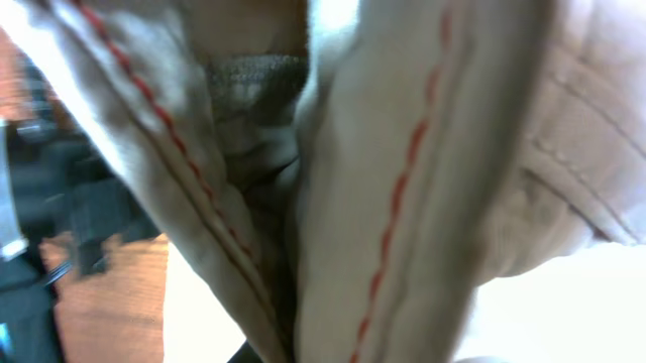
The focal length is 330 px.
Based on this photo, what's the distance between pixel <156, 294> and pixel <156, 342>? Use centimetres. Return JSON.
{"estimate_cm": 4.4}
What's the depth to pixel <167, 282>? Use centimetres. Return JSON.
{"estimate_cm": 26.8}
So how far away from us is pixel <193, 312> in this picture? Use centimetres. Return JSON.
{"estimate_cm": 26.4}
In the actual world, pixel <193, 312> is how far from pixel <46, 298>? Use centimetres. Return JSON.
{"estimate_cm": 16.3}
Say the depth of pixel <46, 298>. Use centimetres. Return JSON.
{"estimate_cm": 30.8}
how far pixel <167, 282> from pixel <28, 328>
Use centimetres. Return JSON.
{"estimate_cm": 17.1}
I'd like the distance from the camera to pixel <144, 341>. Use centimetres. Return JSON.
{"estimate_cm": 28.3}
